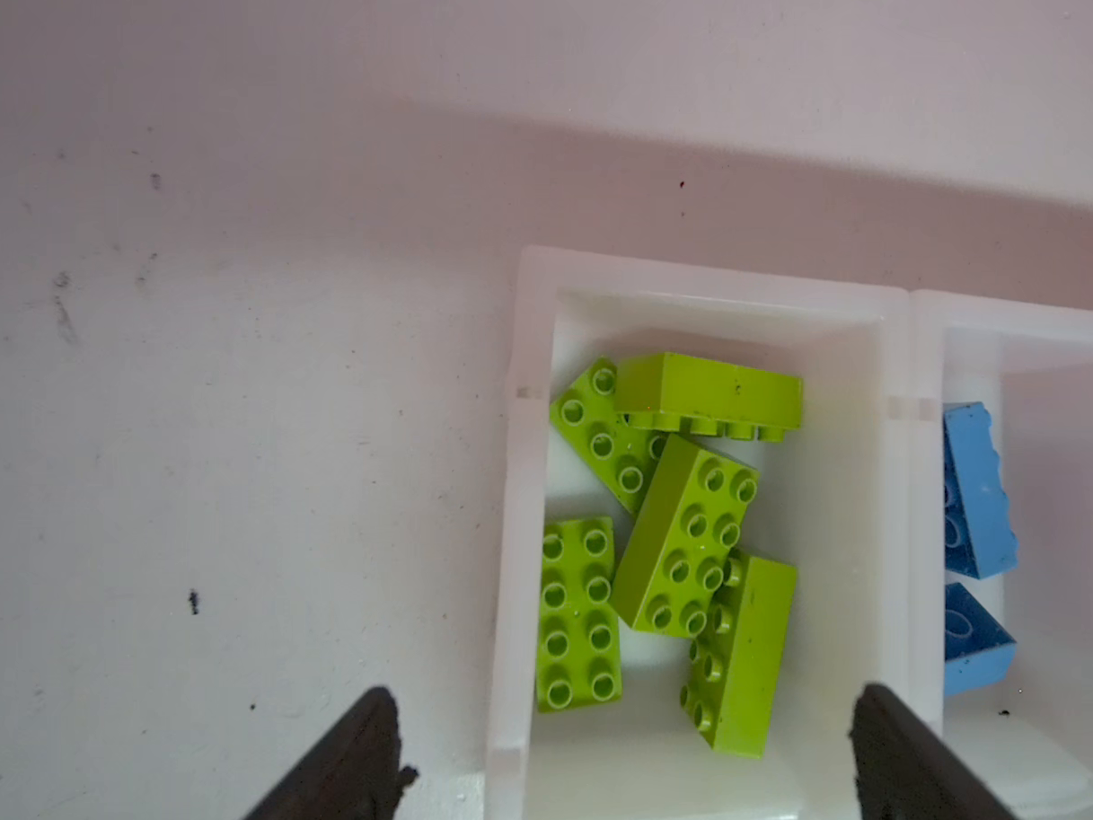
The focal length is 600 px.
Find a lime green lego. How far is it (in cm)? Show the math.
Position in the image: (726, 693)
Edges: (691, 644), (781, 661)
Size in the image = √((781 - 691)² + (661 - 644)²) = 92 px
Actual size ≈ 3.4 cm
Distance from the camera = focal length · actual size / size in the image = 600 · 3.4 / 92 = 22.2 cm
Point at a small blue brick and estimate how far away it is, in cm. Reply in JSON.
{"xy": [977, 506], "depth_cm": 24.0}
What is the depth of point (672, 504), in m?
0.214
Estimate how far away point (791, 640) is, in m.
0.222
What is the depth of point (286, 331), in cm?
21.9
